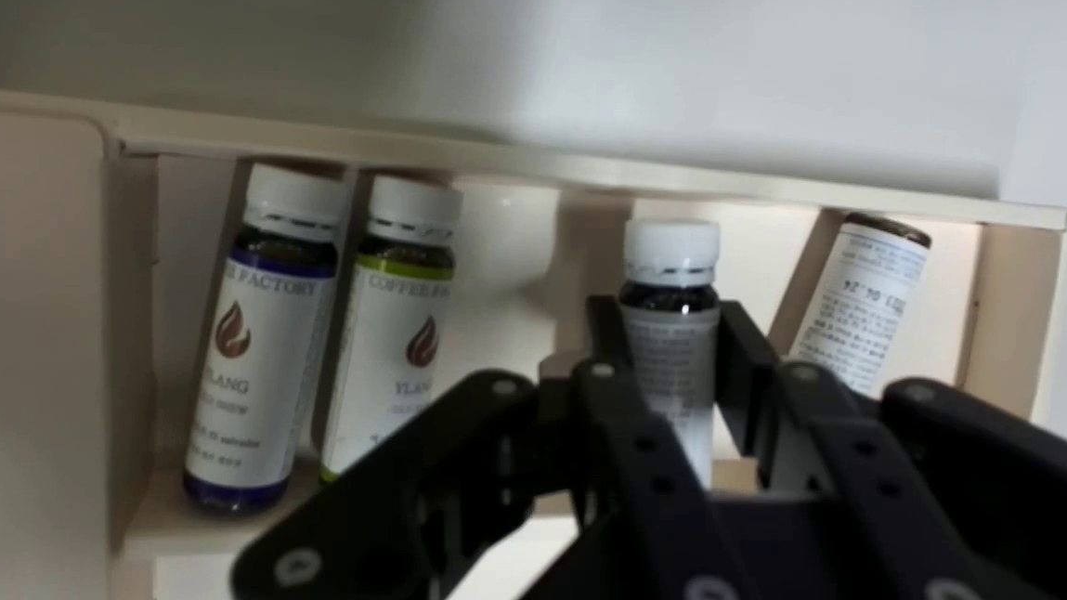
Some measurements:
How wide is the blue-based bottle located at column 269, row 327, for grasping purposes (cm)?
2.4 cm
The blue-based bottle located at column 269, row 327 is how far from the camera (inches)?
5.8 in
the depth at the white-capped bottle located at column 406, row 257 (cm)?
15.3 cm
